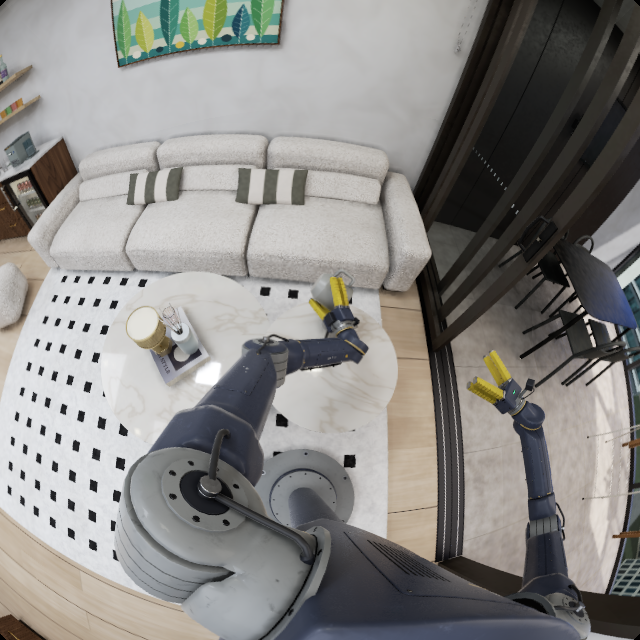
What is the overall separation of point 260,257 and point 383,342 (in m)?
0.921

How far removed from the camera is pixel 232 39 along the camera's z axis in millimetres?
987

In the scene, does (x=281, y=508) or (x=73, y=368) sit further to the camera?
(x=73, y=368)

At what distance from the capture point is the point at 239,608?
0.087 m

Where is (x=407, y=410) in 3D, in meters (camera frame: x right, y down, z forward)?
(0.524, 0.542, 1.500)

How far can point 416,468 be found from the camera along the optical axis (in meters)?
1.332

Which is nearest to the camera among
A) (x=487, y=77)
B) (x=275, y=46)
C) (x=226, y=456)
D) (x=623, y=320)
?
(x=226, y=456)

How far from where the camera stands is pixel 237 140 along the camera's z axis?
1.582 meters

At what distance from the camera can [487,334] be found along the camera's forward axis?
6.075 feet

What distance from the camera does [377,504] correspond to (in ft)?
3.964

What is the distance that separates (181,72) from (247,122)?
68.4 cm

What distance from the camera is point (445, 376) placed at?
5.364 ft

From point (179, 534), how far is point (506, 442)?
6.771 ft

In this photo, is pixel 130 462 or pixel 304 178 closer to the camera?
pixel 130 462

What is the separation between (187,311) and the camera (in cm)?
112.3

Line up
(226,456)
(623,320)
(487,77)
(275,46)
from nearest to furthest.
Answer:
1. (226,456)
2. (487,77)
3. (275,46)
4. (623,320)

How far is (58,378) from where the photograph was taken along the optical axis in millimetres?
1219

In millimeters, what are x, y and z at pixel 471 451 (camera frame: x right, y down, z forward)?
(971, 843, 1401)

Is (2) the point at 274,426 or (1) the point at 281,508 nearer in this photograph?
(1) the point at 281,508

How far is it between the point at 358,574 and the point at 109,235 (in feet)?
7.125

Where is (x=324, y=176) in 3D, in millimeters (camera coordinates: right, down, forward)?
(32, -1013, 1724)

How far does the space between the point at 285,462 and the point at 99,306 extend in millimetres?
1692

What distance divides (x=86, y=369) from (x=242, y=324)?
1269 millimetres
